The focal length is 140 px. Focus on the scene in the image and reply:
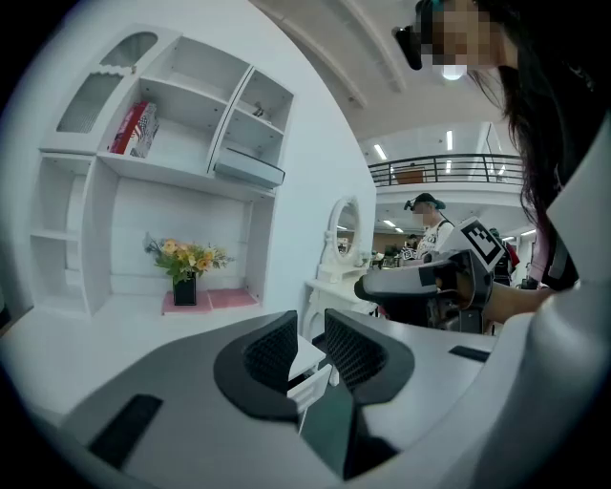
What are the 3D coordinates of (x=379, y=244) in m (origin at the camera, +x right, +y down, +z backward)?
(3.038, 0.075, -5.700)

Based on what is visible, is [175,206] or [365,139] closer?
[175,206]

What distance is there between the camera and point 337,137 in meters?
1.312

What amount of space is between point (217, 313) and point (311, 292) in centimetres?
87.2

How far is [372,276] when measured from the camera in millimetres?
130

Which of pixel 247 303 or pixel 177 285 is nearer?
pixel 177 285

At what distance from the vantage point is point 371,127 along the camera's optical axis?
384.4 cm

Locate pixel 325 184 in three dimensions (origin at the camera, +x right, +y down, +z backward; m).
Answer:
(0.160, -0.514, -1.233)

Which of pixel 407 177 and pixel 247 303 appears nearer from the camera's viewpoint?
pixel 247 303

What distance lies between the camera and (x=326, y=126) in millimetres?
1167

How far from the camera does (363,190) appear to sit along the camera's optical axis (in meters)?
1.809

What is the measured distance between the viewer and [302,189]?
1047mm

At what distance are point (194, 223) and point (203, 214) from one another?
67 millimetres

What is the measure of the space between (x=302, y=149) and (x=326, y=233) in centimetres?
73.1

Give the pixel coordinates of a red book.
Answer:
(130,130)

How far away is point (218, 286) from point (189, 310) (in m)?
0.258

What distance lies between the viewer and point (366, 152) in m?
4.572

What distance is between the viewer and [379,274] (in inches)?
5.06
